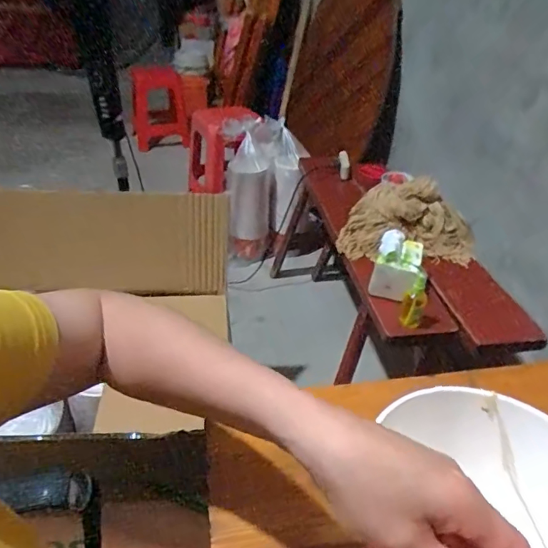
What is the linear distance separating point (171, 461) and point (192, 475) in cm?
2.8

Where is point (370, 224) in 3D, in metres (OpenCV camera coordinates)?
(0.237, -0.120, 1.100)

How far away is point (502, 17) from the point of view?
113.5cm

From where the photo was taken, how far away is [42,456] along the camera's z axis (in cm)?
46.6

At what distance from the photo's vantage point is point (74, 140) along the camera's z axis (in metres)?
1.17

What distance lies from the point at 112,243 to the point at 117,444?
0.52m

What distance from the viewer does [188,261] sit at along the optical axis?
3.241 feet

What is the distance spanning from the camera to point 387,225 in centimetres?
108.4

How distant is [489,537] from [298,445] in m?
0.10

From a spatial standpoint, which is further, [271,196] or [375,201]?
[271,196]

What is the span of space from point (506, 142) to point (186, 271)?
881mm

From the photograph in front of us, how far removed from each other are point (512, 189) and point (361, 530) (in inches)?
45.23

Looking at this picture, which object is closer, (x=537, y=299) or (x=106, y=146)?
(x=537, y=299)

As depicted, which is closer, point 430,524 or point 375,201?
point 430,524

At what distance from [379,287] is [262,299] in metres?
0.86

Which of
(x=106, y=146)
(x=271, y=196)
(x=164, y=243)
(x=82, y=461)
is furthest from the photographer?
(x=271, y=196)

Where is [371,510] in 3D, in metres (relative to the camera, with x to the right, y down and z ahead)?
(0.048, 0.116, 0.221)

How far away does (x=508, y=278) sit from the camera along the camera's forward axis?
3.852 feet

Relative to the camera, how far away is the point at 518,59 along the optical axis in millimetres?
1077

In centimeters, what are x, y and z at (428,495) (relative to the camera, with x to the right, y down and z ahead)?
(7.7, 11.0, 22.3)

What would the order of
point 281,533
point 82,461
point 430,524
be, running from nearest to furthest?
1. point 430,524
2. point 281,533
3. point 82,461

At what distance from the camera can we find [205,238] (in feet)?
3.14

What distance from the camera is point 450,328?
2.999 feet
